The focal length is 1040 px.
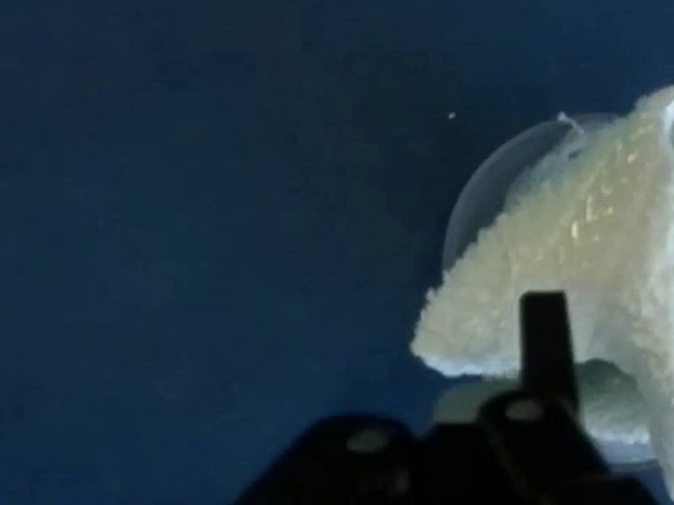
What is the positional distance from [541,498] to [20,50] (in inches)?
11.26

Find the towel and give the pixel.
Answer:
[612, 257]

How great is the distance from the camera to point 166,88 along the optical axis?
0.344 m

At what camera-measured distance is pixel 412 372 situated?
35.9 cm

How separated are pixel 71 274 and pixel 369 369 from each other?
0.103 m

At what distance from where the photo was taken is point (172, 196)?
353mm

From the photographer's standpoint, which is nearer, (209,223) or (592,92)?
(592,92)

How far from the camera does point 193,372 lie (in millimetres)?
368

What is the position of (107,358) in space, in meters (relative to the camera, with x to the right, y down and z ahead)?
(-0.076, 0.035, 0.370)

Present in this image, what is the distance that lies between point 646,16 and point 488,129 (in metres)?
0.062

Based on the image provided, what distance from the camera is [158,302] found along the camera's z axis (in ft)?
1.191

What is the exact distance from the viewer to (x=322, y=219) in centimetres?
34.9

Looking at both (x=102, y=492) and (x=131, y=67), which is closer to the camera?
(x=131, y=67)

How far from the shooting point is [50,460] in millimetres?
382

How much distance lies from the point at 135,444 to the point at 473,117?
16.3 cm

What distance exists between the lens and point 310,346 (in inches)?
14.21

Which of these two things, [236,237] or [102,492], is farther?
[102,492]

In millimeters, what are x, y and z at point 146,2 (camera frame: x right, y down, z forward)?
(-58, -78, 337)
